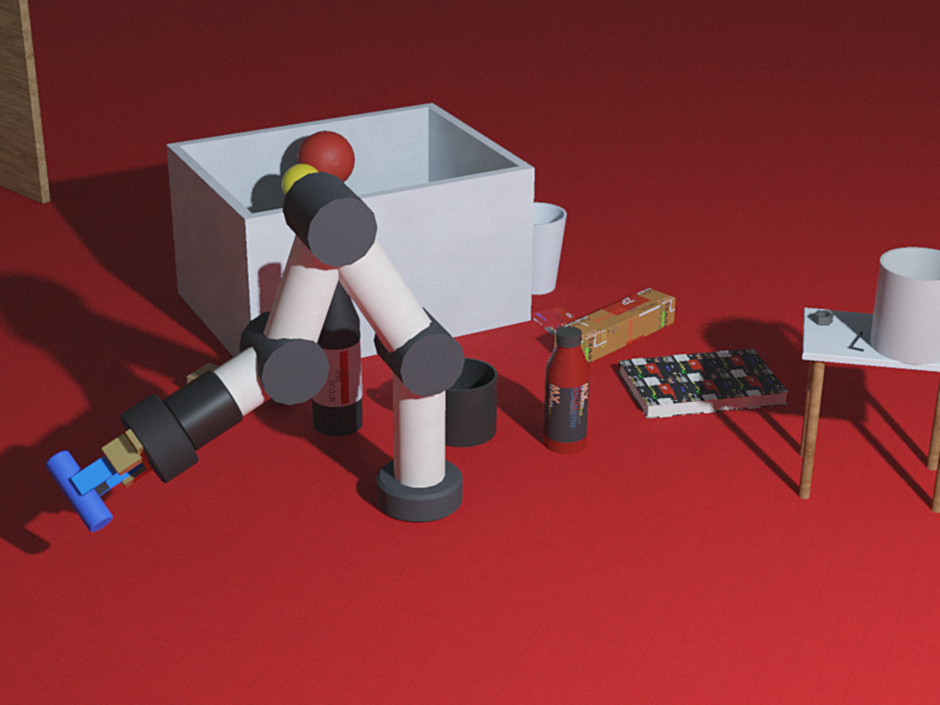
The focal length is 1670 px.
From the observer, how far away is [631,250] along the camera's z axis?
2.49 m

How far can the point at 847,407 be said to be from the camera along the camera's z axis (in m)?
2.06

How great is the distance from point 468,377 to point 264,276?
0.929 feet

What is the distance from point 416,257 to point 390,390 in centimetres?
18.2

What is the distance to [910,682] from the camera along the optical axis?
1.57 meters

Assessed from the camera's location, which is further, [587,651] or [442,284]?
[442,284]

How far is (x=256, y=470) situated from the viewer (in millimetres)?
1910

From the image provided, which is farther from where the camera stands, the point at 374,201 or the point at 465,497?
the point at 374,201

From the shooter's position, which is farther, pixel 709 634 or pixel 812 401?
pixel 812 401

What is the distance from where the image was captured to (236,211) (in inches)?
80.09

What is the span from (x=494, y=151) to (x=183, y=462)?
752 millimetres

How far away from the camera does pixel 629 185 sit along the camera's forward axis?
2.73 m

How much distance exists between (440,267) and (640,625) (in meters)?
0.68

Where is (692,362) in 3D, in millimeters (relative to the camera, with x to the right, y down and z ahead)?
(284, 12, 2124)

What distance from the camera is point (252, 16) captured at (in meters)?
3.64

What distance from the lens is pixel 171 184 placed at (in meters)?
2.27

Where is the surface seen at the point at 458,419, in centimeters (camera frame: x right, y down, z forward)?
(-1.3, 7.8, 194.4)

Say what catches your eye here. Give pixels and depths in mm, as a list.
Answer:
- nut (822, 318): 1835 mm
